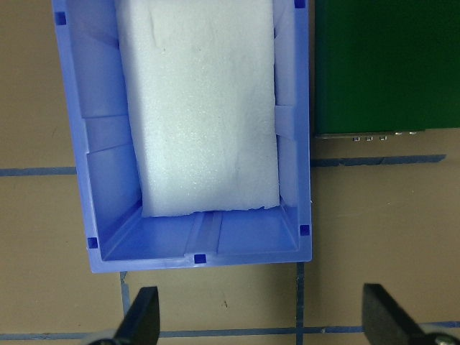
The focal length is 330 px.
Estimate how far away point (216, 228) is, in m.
0.371
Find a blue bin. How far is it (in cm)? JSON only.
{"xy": [126, 241], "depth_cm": 35.2}
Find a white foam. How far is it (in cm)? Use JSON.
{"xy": [197, 57], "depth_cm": 37.4}
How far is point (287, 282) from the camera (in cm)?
46.3
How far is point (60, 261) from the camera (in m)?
0.460
